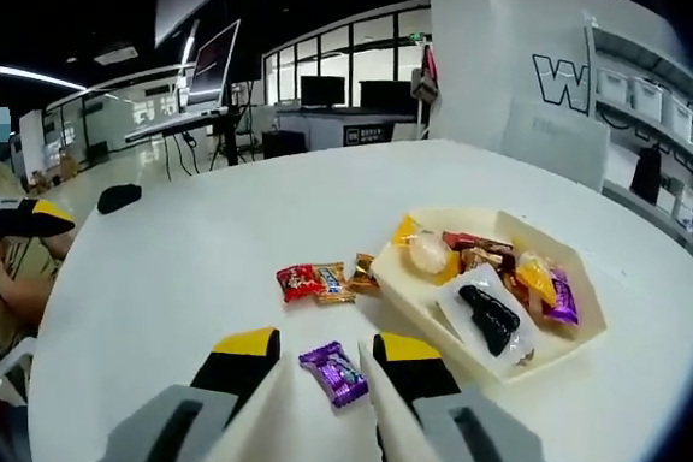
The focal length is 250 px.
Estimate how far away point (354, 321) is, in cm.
16.5
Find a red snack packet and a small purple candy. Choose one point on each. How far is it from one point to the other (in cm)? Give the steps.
Red snack packet: at (298, 283), depth ≈ 18.3 cm
Small purple candy: at (341, 380), depth ≈ 11.7 cm
Offset across the image ≈ 4.8 cm
Depth offset = 18.3 - 11.7 = 6.6 cm
Distance = √(offset across the image² + depth offset²) = √(4.8² + 6.6²) = 8.2 cm
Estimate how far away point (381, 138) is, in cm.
224.4
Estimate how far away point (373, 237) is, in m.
0.266
